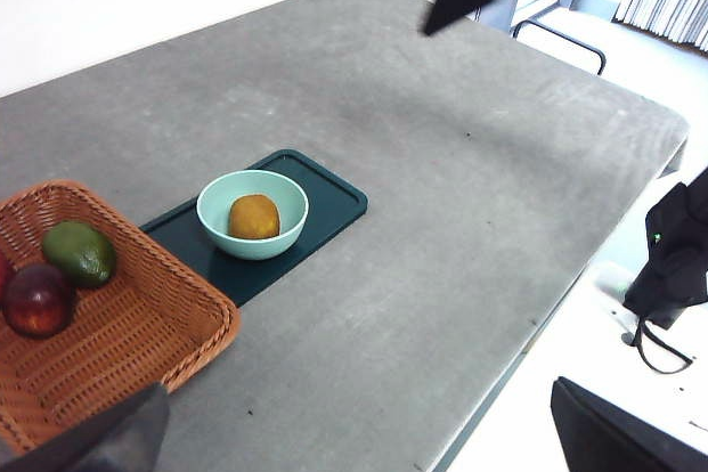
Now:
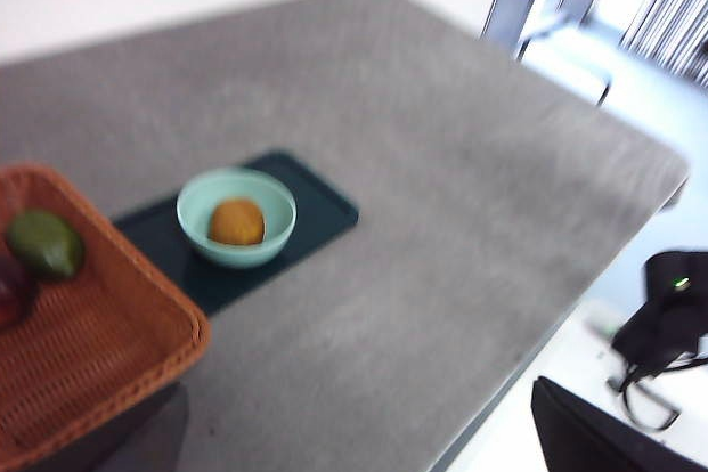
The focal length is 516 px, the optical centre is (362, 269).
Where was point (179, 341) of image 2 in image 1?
[212, 328]
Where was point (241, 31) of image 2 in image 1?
[238, 39]
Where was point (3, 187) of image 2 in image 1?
[34, 204]
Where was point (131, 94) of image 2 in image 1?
[141, 108]
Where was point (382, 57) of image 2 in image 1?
[376, 50]
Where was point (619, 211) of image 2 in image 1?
[621, 175]
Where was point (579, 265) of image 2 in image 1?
[586, 229]
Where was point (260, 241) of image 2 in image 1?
[277, 233]
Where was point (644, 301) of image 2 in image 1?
[650, 256]
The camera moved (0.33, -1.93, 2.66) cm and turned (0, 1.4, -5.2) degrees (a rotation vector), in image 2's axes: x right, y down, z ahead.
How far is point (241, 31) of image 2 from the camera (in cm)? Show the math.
Same point in image 1: (238, 39)
Lens distortion: small
Without the rotation = (238, 39) rotated by (0, -1.4, 5.2) degrees = (246, 27)
Disparity in x = 246 − 241 = 5 px, too small to triangulate
Depth by eye ≈ 88.9 cm
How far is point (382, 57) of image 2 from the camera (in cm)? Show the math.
Same point in image 1: (376, 50)
Lens distortion: small
Without the rotation = (376, 50) rotated by (0, -1.4, 5.2) degrees = (383, 52)
Disparity in y = 52 − 57 = -5 px, too small to triangulate
Depth by eye ≈ 92.6 cm
